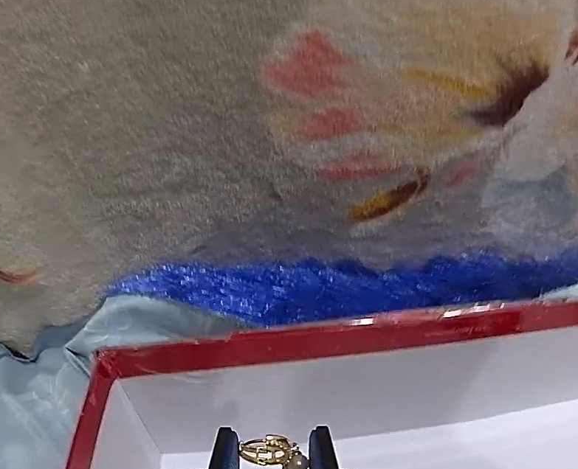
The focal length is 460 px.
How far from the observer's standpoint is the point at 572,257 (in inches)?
12.38

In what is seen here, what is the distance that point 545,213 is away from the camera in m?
0.297

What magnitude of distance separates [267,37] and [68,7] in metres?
0.101

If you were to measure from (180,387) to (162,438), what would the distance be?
0.156 ft

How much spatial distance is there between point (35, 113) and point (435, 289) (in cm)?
28.9

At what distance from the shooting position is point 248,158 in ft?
0.852

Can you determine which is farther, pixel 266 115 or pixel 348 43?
pixel 266 115

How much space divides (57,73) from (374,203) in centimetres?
20.1

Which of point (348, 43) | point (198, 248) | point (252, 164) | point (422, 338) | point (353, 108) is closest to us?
point (422, 338)

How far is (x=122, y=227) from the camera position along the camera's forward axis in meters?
0.280

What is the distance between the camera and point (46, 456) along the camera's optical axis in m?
0.225

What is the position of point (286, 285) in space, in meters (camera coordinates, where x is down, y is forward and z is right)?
(0.034, 0.303, -0.002)

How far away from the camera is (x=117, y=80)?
0.219 meters

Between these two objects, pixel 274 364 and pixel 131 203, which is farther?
pixel 131 203

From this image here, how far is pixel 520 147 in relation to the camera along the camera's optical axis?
0.860 ft

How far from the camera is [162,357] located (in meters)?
0.189

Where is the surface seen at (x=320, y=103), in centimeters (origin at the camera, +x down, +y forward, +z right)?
(-7.1, 23.9, 1.7)

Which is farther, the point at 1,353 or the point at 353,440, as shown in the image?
the point at 1,353

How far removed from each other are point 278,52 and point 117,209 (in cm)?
13.6

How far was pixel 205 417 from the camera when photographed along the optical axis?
0.212 meters

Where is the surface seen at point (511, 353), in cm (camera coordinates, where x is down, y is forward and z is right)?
(5.5, 20.3, 11.3)

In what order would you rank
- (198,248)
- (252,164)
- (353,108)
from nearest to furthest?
(353,108)
(252,164)
(198,248)

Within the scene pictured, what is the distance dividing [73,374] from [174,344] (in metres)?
0.137
